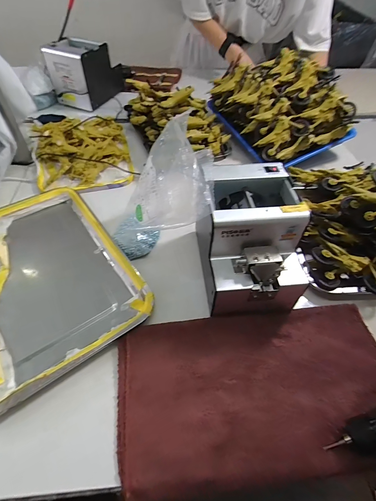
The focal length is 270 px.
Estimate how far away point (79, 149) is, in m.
0.61
